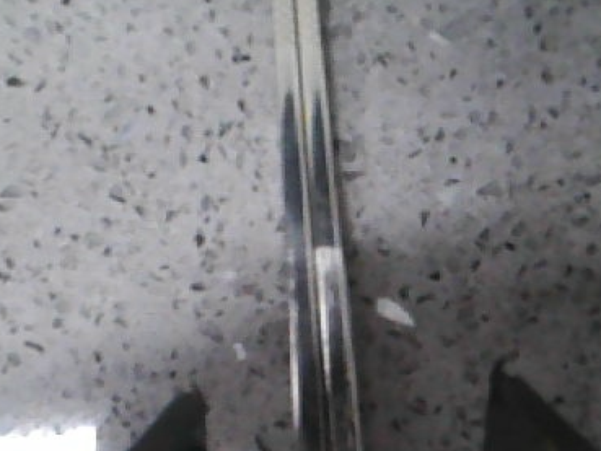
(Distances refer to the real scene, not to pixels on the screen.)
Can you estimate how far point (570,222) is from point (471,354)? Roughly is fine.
3 cm

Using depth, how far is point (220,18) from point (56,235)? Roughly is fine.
5 cm

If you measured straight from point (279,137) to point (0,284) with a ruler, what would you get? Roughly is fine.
6 cm

